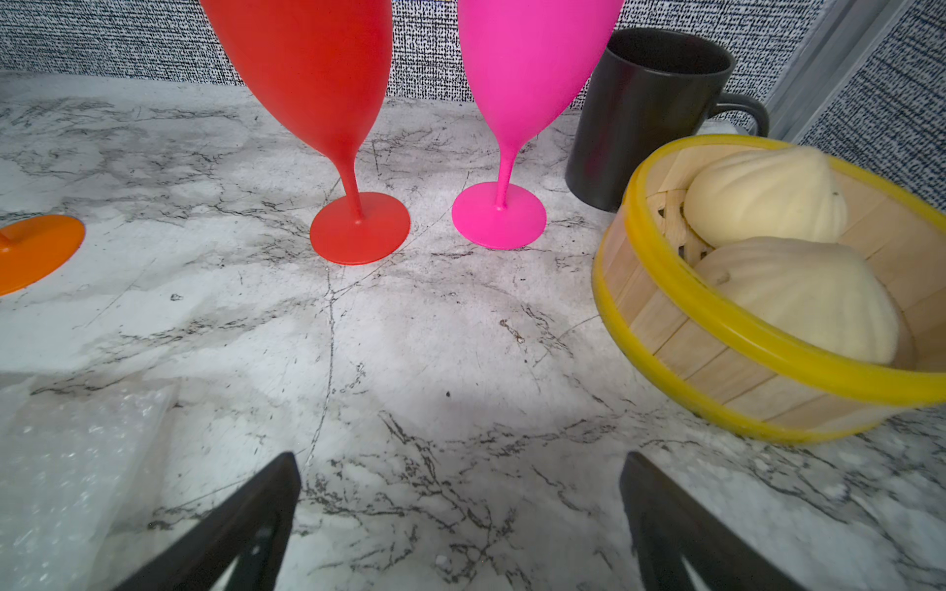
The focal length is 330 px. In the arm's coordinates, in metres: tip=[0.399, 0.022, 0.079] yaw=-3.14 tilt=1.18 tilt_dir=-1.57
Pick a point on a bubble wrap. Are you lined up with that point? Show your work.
Bubble wrap: pixel (74, 442)
Where the gripper would land, going straight down: (459, 517)
Error right in the image ≈ -0.190 m
Error up in the image ≈ 0.026 m
Image right, in the arm's axes = (cos(yaw), sin(yaw)) = (cos(-3.14), sin(-3.14)) = (-1.000, -0.002)
Image up, in the arm's axes = (-sin(yaw), cos(yaw)) = (0.002, -1.000)
Move = error right * image right + error up * image up = -0.190 * (-1.000, -0.002) + 0.026 * (0.002, -1.000) = (0.190, -0.026) m
Goal = tip + move = (0.399, 0.022) + (0.190, -0.026) = (0.589, -0.004) m
Length of the move = sqrt(0.190^2 + (-0.026)^2) = 0.192 m
Lined up (within 0.02 m)? 0.192 >= 0.02, so no
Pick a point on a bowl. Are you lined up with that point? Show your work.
Bowl: pixel (760, 382)
Where the gripper would land, going straight down: (459, 517)
Error right in the image ≈ 0.127 m
Error up in the image ≈ 0.041 m
Image right, in the arm's axes = (cos(yaw), sin(yaw)) = (cos(-3.14), sin(-3.14)) = (-1.000, -0.002)
Image up, in the arm's axes = (-sin(yaw), cos(yaw)) = (0.002, -1.000)
Move = error right * image right + error up * image up = 0.127 * (-1.000, -0.002) + 0.041 * (0.002, -1.000) = (-0.127, -0.041) m
Goal = tip + move = (0.399, 0.022) + (-0.127, -0.041) = (0.272, -0.019) m
Length of the move = sqrt((-0.127)^2 + (-0.041)^2) = 0.133 m
Lined up (within 0.02 m)? 0.133 >= 0.02, so no
